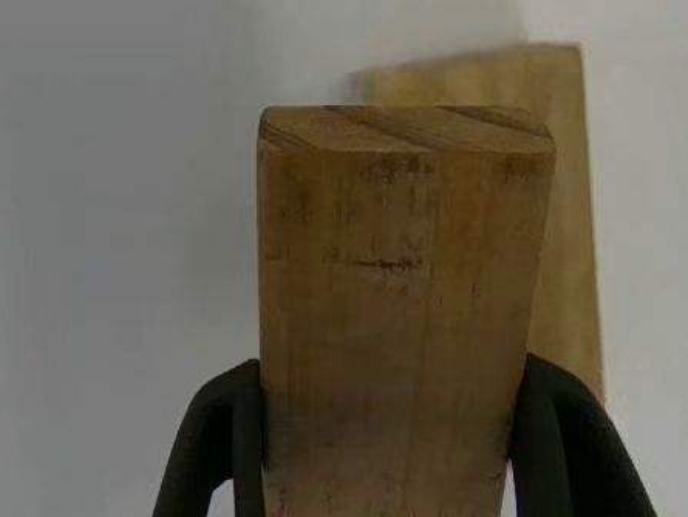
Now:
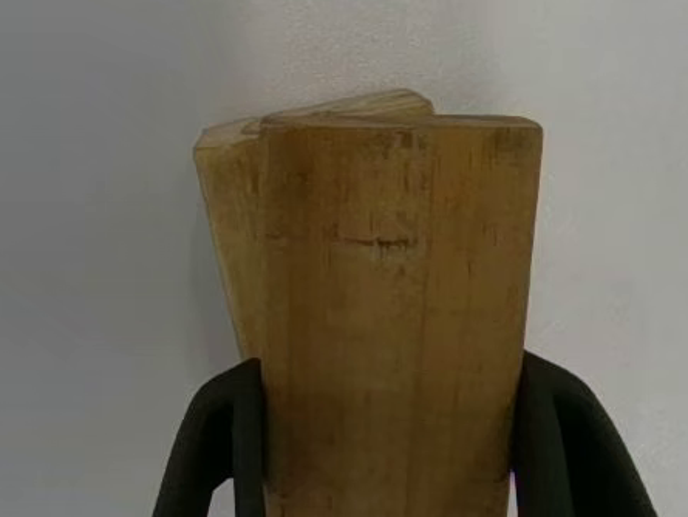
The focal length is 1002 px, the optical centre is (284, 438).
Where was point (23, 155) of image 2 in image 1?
[159, 139]
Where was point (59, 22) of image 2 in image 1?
[197, 22]
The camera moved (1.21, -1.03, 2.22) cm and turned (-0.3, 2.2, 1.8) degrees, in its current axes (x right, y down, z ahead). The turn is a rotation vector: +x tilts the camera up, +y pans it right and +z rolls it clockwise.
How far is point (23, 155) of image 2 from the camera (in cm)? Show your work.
In image 1: (159, 139)
Lens distortion: small
Without the rotation = (159, 139) rotated by (0.3, -2.2, -1.8) degrees = (110, 136)
Shift in x = 110 - 23 = 87 px
Pixels from centre = 110 - 284 = -174 px
Depth = (focal length * move right - pixels from centre * move ahead) / shift = (1002 * 1.21 - (-174) * 2.22) / 87 = (1212.42 - (-386.28)) / 87 = 1598.7 / 87 = 18.4 cm
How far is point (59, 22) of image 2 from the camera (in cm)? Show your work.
In image 1: (197, 22)
Lens distortion: small
Without the rotation = (197, 22) rotated by (0.3, -2.2, -1.8) degrees = (145, 18)
Shift in x = 145 - 59 = 86 px
Pixels from centre = 145 - 284 = -139 px
Depth = (focal length * move right - pixels from centre * move ahead) / shift = (1002 * 1.21 - (-139) * 2.22) / 86 = (1212.42 - (-308.58)) / 86 = 1521 / 86 = 17.7 cm
